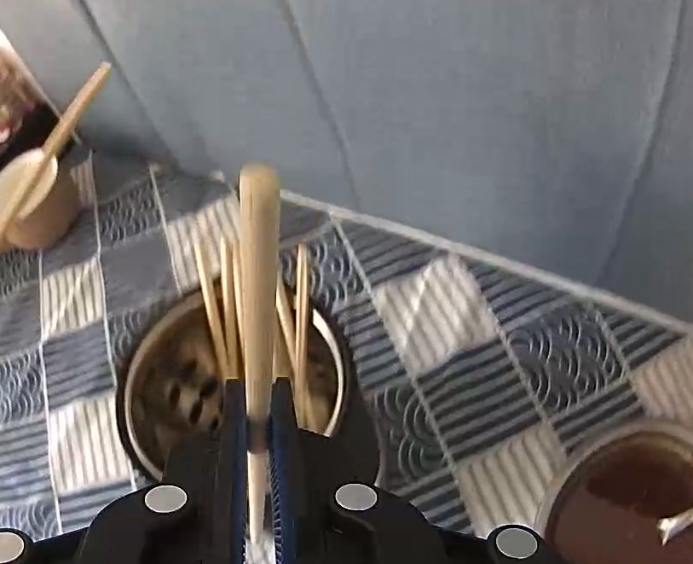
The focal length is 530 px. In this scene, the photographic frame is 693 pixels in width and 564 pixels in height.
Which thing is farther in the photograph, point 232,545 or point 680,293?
point 680,293

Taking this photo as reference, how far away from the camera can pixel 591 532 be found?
274 mm

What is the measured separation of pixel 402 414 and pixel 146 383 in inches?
7.37

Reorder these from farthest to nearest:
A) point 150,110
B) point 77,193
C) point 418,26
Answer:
1. point 77,193
2. point 150,110
3. point 418,26

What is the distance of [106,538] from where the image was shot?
0.209ft

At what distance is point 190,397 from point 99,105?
36.0 centimetres

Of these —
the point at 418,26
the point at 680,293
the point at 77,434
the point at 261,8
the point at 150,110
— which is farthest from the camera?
the point at 150,110

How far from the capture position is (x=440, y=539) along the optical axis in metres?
0.07

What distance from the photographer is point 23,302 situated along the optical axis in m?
0.45

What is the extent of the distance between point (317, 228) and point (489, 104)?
0.21 metres

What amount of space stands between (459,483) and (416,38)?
0.27m

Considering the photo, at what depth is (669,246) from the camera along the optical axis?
0.925 ft

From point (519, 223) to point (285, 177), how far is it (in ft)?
0.65

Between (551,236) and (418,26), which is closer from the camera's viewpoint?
(418,26)

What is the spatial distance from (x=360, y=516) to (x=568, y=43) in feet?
0.72

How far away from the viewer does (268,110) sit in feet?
1.19

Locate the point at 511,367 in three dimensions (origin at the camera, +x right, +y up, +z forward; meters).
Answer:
(0.118, -0.059, 0.355)

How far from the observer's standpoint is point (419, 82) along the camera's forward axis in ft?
0.90

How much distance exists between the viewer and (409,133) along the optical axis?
319 millimetres

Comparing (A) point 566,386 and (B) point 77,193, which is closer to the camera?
(A) point 566,386

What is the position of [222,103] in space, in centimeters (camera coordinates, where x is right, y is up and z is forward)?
(-9.1, 13.6, 37.5)

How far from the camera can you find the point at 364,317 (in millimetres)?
394

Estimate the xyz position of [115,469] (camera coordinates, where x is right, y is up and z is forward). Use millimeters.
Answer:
(-171, -147, 356)
